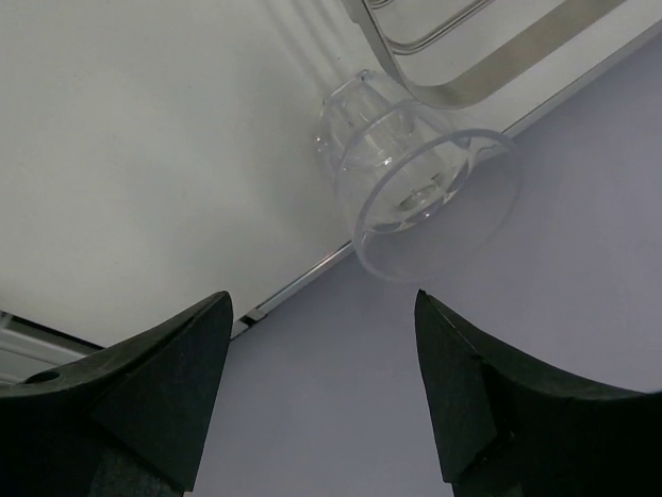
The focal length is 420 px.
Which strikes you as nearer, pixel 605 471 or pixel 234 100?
pixel 605 471

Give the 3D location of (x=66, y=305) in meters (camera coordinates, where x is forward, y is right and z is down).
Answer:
(0.269, -0.170, 0.037)

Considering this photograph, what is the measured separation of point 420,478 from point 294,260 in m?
0.16

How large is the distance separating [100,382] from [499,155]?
31.2cm

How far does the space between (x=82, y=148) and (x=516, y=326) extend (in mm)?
266

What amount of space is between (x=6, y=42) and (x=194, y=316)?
0.478 ft

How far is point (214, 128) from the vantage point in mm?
219

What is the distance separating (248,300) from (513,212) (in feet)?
0.68

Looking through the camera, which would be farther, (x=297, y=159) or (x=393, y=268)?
(x=393, y=268)

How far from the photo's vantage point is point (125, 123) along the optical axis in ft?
0.67

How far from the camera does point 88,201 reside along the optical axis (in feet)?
0.74

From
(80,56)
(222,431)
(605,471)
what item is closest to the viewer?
(605,471)

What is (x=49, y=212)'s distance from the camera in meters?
0.22

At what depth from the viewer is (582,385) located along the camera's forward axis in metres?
0.07

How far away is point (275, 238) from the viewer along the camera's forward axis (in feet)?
0.94

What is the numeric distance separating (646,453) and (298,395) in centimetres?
30.7

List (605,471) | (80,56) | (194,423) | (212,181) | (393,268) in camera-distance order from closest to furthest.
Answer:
1. (605,471)
2. (194,423)
3. (80,56)
4. (212,181)
5. (393,268)

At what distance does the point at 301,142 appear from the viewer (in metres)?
0.24

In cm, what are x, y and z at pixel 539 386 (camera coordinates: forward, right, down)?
(6.5, 3.3, 2.2)

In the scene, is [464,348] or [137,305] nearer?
[464,348]

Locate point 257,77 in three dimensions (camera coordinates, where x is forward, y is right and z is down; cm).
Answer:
(20.8, -3.7, -8.5)

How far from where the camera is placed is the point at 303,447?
303 millimetres

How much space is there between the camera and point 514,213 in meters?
0.30
